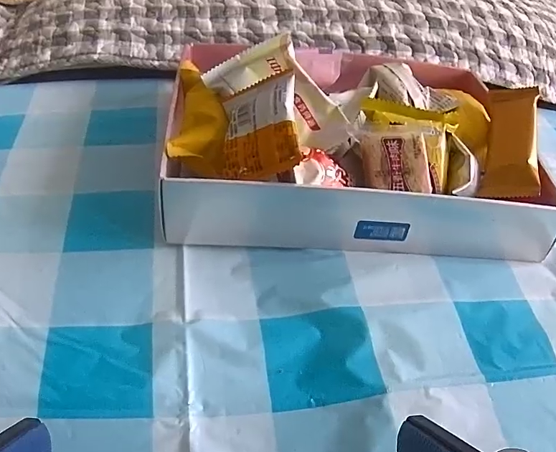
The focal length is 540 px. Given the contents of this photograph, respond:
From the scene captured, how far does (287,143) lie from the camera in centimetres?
28.3

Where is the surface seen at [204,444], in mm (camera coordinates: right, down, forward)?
(-32, 95, 220)

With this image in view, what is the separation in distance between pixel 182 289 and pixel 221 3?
0.32 metres

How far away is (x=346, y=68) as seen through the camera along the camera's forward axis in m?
0.38

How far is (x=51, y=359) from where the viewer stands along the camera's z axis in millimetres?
243

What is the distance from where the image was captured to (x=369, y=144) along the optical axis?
304 millimetres

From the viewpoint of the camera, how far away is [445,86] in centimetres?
45.2

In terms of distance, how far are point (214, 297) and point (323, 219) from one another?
0.244 feet

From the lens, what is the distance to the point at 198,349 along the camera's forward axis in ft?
0.85

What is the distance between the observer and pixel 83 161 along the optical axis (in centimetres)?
36.7

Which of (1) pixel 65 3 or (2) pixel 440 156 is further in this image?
(1) pixel 65 3

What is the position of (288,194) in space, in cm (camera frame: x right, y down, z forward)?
(0.5, -1.7, 28.7)

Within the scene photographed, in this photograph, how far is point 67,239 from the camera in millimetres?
306

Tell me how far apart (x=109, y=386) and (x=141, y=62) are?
1.028ft

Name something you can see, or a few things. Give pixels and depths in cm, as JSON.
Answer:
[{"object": "blue checked cloth", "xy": [152, 314], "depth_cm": 27.1}, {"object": "white box", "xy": [360, 223], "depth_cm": 30.3}, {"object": "gold-brown packet", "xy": [511, 141], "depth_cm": 34.0}]

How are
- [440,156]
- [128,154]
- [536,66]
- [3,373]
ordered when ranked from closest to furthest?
[3,373] < [440,156] < [128,154] < [536,66]

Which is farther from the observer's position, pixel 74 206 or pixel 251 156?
pixel 74 206

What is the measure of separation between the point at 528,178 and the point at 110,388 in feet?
0.90
